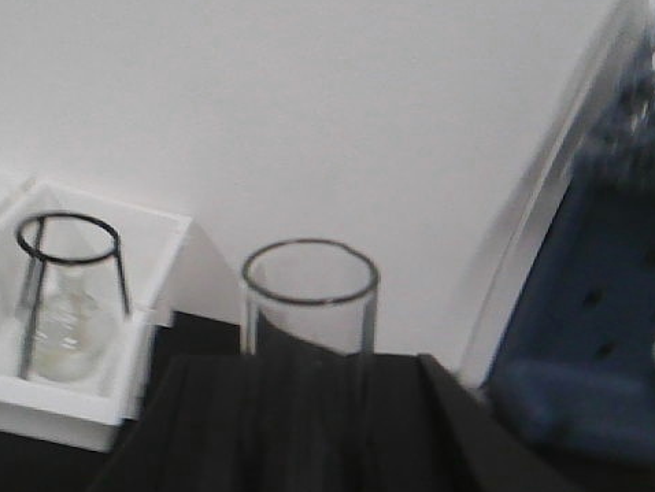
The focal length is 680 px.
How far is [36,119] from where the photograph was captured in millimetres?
632

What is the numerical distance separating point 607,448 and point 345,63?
428 mm

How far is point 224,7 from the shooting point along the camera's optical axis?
58.5 cm

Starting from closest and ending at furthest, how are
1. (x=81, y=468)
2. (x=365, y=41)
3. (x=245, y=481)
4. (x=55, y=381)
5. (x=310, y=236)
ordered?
(x=245, y=481)
(x=81, y=468)
(x=55, y=381)
(x=365, y=41)
(x=310, y=236)

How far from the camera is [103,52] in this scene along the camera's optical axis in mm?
603

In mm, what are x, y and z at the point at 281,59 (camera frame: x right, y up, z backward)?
(-41, 169, -604)

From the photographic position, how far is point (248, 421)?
0.318 ft

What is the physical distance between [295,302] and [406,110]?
533mm

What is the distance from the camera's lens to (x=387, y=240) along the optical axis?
68.3cm

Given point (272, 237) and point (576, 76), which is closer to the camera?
point (576, 76)

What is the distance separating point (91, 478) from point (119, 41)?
14.55 inches

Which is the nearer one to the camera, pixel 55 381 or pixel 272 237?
pixel 55 381

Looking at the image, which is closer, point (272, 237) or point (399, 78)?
point (399, 78)

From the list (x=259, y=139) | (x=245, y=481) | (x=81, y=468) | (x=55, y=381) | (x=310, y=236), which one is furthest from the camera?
(x=310, y=236)

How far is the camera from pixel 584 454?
65.5 cm

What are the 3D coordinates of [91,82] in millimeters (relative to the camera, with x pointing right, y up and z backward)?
(-219, 151, -615)

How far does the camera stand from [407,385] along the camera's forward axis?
0.352 ft

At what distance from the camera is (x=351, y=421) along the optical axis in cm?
9.9

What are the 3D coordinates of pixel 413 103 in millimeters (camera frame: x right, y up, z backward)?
(78, 131, -621)

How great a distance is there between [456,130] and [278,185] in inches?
6.94

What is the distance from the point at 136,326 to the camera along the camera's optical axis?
0.51 metres

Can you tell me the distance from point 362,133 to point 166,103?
0.608 ft

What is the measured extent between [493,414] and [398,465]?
25.78 inches
